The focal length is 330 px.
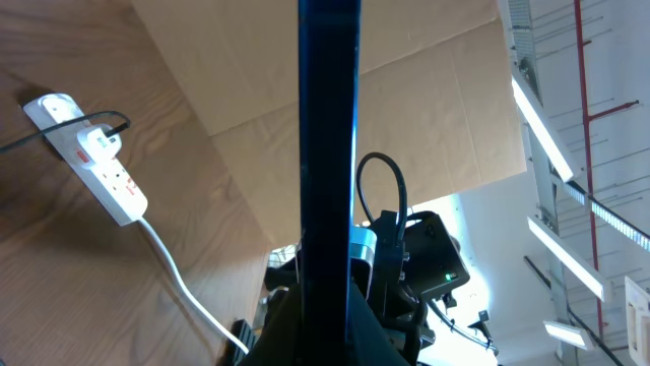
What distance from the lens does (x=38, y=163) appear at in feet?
1.390

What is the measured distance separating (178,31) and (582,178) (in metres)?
3.907

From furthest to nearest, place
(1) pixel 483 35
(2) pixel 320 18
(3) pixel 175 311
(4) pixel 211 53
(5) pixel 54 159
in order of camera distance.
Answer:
(4) pixel 211 53 → (1) pixel 483 35 → (3) pixel 175 311 → (5) pixel 54 159 → (2) pixel 320 18

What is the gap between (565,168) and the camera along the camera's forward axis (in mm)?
3055

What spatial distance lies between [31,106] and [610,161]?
13.921 ft

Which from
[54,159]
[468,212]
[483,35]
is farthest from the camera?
[468,212]

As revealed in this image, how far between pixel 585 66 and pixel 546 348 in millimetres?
3860

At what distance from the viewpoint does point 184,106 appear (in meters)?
0.849

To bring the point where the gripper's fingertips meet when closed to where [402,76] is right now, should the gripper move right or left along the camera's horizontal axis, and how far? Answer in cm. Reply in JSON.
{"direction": "right", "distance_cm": 18.7}

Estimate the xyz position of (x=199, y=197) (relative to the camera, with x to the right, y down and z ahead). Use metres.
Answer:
(-0.297, 0.034, 0.766)

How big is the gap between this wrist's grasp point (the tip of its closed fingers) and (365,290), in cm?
9.9

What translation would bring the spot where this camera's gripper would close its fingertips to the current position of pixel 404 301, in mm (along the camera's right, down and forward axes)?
(66, 66, 183)

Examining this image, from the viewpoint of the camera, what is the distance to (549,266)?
13.182 ft

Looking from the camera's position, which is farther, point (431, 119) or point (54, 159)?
point (431, 119)

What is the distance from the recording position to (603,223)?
3.547m

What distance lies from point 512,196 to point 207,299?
385.9cm

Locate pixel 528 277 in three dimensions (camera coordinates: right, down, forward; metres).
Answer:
(2.553, 1.190, 4.151)

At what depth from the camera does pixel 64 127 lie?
443 mm

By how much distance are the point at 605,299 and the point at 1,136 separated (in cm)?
434.4

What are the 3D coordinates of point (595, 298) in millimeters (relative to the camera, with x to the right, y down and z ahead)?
(3264, 1401, 3970)

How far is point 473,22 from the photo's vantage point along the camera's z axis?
0.749m

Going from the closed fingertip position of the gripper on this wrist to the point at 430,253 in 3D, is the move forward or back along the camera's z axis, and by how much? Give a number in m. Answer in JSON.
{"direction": "forward", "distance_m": 0.181}

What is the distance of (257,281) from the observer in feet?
2.947

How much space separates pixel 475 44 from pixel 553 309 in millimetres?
4857

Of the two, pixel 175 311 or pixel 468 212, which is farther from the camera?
pixel 468 212

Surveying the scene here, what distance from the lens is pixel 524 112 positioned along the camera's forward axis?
3.144m

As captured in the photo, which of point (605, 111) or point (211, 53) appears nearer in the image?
point (211, 53)
